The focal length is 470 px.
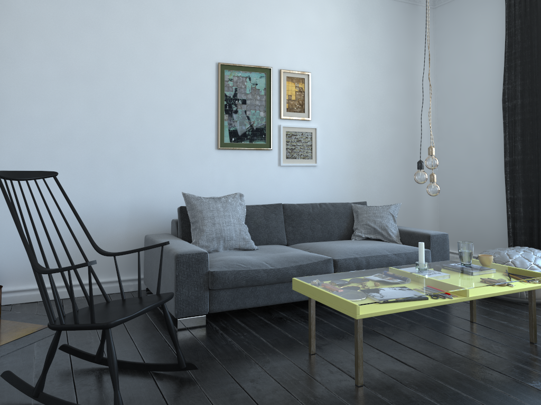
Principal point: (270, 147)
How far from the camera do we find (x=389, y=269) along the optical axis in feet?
32.4

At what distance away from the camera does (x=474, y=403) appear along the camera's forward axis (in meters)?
2.00

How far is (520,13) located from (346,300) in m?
3.64

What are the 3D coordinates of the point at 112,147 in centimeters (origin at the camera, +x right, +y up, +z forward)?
(-133, -1, 391)

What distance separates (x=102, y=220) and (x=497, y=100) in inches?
157

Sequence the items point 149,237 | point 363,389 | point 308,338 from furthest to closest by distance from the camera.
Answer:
point 149,237 > point 308,338 > point 363,389

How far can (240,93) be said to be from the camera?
14.6 ft

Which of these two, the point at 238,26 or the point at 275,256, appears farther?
the point at 238,26

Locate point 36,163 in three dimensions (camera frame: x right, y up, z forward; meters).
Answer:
(-1.84, -0.13, 3.65)

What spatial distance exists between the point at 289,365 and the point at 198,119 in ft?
7.96

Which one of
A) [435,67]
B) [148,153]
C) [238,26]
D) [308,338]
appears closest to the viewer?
[308,338]

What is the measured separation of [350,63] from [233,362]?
11.4 feet

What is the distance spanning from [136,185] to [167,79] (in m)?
0.98

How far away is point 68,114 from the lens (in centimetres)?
377

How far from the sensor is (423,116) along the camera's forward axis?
5452 mm

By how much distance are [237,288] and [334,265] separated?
76 centimetres

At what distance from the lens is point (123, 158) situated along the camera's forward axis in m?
3.94

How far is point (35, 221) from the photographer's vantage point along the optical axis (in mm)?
3626

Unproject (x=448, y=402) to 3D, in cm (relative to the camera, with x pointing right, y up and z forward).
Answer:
(77, -110, 201)

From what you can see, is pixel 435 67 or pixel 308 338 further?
pixel 435 67

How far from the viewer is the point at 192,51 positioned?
4.26m

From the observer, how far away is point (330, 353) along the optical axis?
2551 millimetres

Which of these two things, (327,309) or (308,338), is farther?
(327,309)
